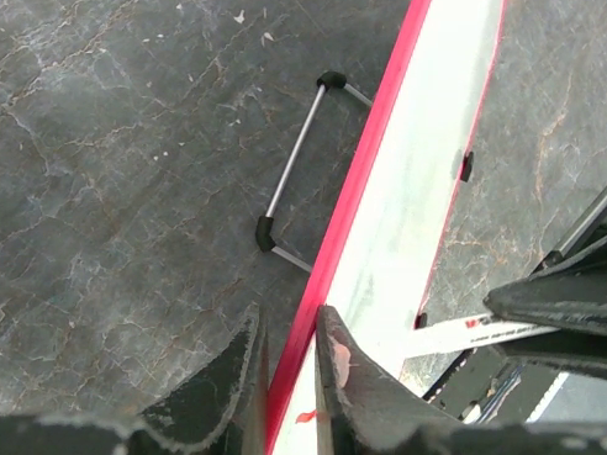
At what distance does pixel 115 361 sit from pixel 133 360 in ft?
0.038

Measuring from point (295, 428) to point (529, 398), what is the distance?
49.1 cm

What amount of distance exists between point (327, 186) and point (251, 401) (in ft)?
1.131

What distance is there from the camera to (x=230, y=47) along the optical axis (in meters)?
0.383

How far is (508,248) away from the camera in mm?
560

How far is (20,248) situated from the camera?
0.297m

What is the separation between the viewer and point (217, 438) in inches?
2.46

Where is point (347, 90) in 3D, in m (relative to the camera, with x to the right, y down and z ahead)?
(0.036, -0.112, 0.443)

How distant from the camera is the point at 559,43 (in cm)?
64.0

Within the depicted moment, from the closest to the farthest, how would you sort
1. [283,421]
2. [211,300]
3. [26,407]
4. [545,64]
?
[283,421], [26,407], [211,300], [545,64]

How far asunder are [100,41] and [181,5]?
0.065m

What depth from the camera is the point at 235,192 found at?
37.8 centimetres

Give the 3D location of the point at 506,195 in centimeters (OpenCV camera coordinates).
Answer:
(21.3, -3.3, 56.3)

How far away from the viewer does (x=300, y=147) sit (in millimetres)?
413

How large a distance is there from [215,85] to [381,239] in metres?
0.220

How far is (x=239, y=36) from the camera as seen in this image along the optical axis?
1.272ft

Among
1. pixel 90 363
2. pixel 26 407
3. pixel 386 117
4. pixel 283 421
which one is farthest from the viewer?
pixel 90 363

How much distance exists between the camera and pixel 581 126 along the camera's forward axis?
2.170 feet

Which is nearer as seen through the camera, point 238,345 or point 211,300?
point 238,345

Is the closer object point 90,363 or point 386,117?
point 386,117

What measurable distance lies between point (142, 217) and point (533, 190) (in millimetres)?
439

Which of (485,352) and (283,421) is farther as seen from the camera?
(485,352)

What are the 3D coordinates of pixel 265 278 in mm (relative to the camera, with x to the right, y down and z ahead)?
(-28, 37, 388)
